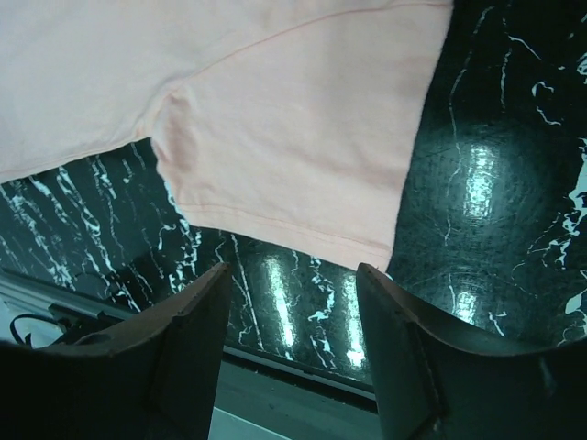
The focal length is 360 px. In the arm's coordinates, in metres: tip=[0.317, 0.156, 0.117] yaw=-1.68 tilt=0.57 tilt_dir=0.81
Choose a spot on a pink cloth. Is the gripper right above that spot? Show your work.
Pink cloth: at (278, 107)
Where the gripper would land: (366, 180)
Error right in the picture ≈ -0.060 m
Error up in the picture ≈ 0.041 m
Picture right, in the arm's axes = (cos(yaw), sin(yaw)) = (cos(-1.68), sin(-1.68)) = (-0.109, -0.994)
Picture up, in the arm's axes = (-sin(yaw), cos(yaw)) = (0.994, -0.109)
Move = error right * picture right + error up * picture up = -0.060 * (-0.109, -0.994) + 0.041 * (0.994, -0.109) = (0.047, 0.055) m
Goal = tip + move = (0.317, 0.156) + (0.047, 0.055) = (0.364, 0.211) m
Length of the move = sqrt(0.047^2 + 0.055^2) = 0.072 m
Lined up (within 0.02 m)? 0.072 >= 0.02, so no
